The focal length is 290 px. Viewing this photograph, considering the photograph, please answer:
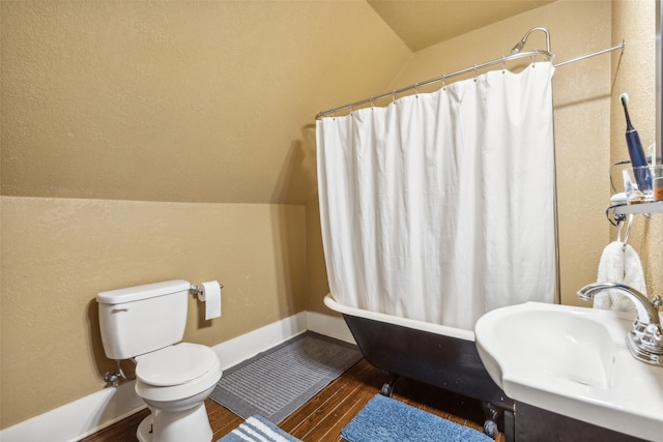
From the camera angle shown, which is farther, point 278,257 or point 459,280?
point 278,257

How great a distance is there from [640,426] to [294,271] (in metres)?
2.50

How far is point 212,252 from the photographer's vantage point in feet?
7.23

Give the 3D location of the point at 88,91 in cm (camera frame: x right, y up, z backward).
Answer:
(-108, 58, -131)

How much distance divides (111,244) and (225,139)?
2.98ft

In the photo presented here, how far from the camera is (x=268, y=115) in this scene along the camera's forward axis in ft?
6.31

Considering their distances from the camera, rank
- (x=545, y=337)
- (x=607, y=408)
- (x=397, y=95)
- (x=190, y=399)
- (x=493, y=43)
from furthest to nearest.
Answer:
(x=397, y=95), (x=493, y=43), (x=190, y=399), (x=545, y=337), (x=607, y=408)

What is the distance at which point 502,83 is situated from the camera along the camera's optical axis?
1429mm

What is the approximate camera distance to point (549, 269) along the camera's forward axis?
138cm

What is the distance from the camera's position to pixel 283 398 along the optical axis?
6.05 feet

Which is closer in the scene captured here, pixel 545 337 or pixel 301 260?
pixel 545 337

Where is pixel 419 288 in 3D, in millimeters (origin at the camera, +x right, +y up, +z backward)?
(509, -391, -1706)

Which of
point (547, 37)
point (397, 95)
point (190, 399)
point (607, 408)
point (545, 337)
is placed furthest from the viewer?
point (397, 95)

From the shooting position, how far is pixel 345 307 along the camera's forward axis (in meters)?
1.86

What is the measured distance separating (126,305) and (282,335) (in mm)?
1405

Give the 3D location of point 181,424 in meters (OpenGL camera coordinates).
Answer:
(-0.73, -1.00, -1.44)

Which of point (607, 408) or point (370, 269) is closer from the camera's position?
point (607, 408)

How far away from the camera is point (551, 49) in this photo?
178cm

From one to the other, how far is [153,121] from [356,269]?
146 cm

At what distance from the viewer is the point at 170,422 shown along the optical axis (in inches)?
56.2

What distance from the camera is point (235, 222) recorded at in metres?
2.35

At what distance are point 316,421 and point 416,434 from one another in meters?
0.54

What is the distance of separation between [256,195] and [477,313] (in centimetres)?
178
